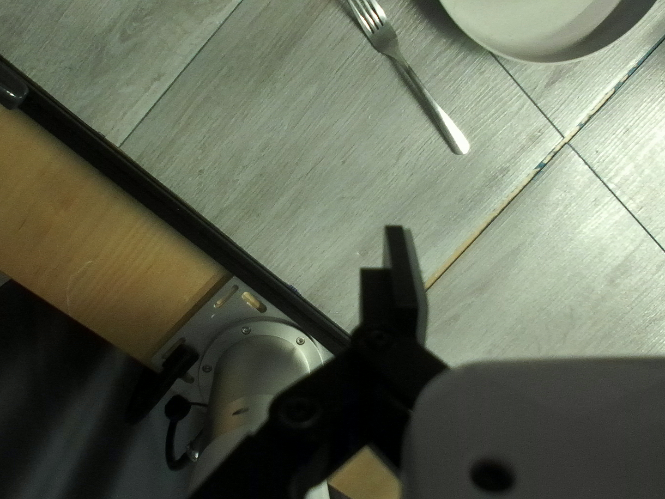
Depth-wise, of the spot at (53,396) and the spot at (425,68), the nearer is the spot at (425,68).
The spot at (90,380) has a depth from the camera of 78.4 cm.
From the lens, the spot at (535,433) is about 6.9 cm away.
The depth of the spot at (500,349) is 54.9 cm.
The depth at the spot at (216,369) is 50.1 cm.
The range from the camera to the spot at (287,136) is 45.9 cm.
